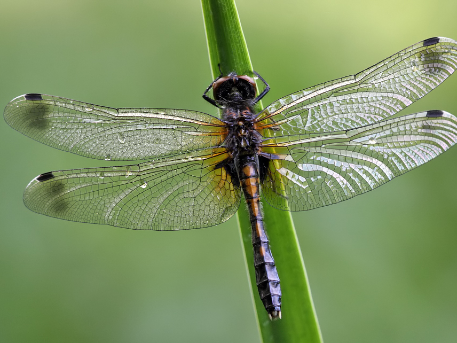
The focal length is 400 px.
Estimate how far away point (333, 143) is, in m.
0.06
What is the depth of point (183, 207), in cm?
5.7
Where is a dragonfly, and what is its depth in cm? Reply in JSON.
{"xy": [241, 149], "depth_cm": 5.8}
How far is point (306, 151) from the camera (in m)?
0.06
